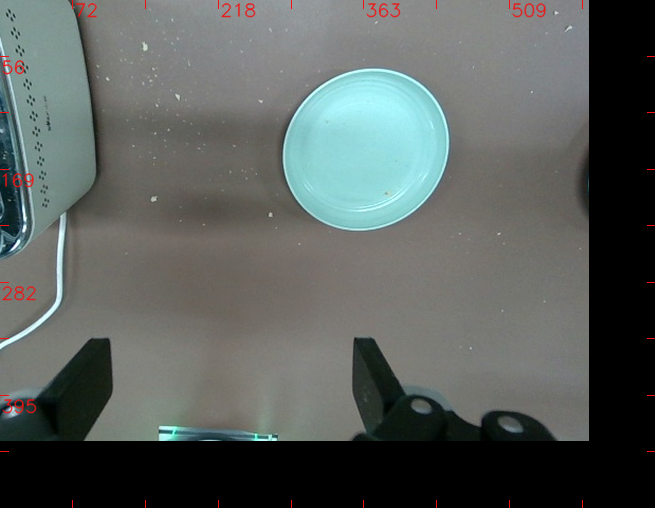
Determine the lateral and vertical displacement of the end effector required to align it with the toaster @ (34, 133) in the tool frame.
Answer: Left: 18.1 centimeters; up: 9.5 centimeters.
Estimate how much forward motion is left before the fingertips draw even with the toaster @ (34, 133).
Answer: About 19.0 centimeters.
